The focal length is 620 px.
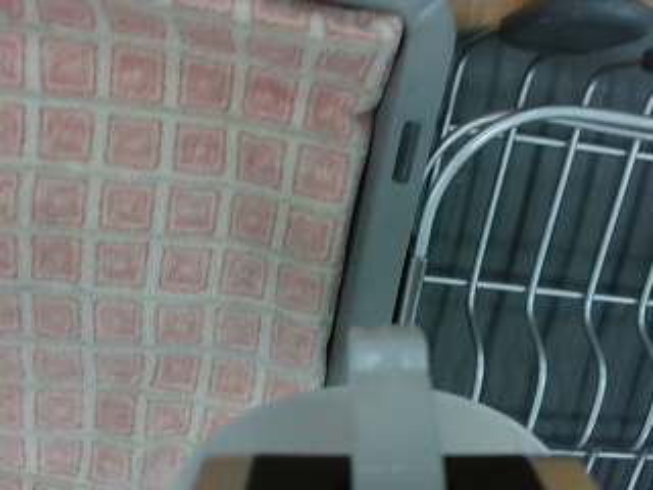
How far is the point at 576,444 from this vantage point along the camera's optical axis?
350 mm

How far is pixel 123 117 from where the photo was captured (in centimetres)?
21.2

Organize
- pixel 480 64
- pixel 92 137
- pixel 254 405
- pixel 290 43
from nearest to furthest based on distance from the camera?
pixel 290 43 → pixel 92 137 → pixel 254 405 → pixel 480 64

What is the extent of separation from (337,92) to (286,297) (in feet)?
0.25

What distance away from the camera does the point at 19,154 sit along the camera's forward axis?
0.694 feet

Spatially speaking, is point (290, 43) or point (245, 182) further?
point (245, 182)

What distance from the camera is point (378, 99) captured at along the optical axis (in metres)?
0.21

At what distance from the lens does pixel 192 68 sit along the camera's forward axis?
0.21 m

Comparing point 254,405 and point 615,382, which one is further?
point 615,382

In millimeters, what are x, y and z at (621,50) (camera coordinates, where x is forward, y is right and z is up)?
(306, 138, 94)

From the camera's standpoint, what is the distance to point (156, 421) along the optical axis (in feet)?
0.83

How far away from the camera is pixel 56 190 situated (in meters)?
0.22

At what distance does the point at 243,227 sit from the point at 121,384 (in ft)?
0.27

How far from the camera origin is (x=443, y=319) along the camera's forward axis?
32.9 centimetres

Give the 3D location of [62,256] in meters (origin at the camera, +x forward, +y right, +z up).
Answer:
(0.225, -0.098, -0.004)

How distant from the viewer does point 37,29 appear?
20.0 centimetres

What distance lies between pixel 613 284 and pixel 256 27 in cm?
24.4

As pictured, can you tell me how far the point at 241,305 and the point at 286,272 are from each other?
23 mm

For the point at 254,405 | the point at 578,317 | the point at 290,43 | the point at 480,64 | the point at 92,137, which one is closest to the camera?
the point at 290,43

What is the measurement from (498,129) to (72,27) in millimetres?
142

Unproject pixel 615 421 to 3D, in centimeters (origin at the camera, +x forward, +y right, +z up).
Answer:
(36.1, 16.0, -10.2)

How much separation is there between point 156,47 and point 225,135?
1.40 inches

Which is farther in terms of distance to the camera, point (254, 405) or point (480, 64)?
point (480, 64)
